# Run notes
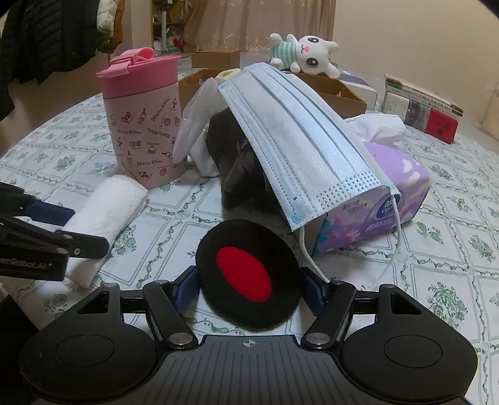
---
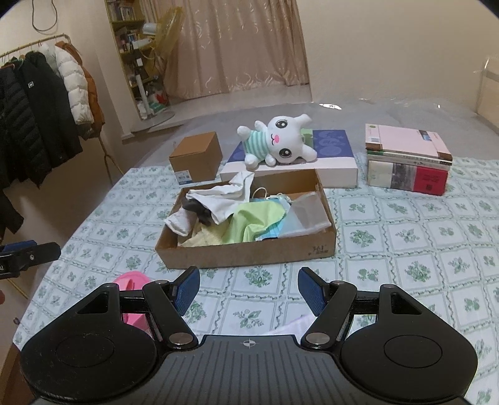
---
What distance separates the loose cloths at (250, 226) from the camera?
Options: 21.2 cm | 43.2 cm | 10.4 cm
43.2 cm

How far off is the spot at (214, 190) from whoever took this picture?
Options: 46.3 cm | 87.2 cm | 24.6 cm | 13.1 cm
46.3 cm

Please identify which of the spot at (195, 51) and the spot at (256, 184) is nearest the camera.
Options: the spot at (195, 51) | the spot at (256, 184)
the spot at (256, 184)

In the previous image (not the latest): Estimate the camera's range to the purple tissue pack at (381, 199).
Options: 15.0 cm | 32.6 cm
15.0 cm

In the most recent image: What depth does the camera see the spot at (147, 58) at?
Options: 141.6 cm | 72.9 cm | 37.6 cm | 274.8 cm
141.6 cm

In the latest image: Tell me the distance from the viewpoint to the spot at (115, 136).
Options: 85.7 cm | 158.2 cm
158.2 cm

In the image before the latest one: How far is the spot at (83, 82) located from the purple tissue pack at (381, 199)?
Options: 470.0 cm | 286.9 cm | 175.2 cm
175.2 cm

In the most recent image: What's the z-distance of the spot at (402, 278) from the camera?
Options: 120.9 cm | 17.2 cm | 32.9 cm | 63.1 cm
32.9 cm

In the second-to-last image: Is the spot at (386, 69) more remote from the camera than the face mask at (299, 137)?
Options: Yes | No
Yes

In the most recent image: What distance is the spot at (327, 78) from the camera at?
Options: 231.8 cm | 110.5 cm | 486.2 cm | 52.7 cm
110.5 cm

